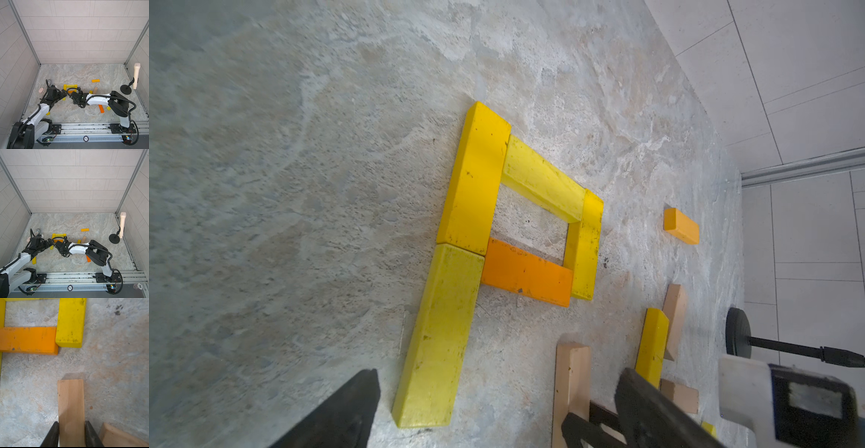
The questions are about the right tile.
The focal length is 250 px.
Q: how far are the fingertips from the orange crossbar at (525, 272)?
Distance is 8.1cm.
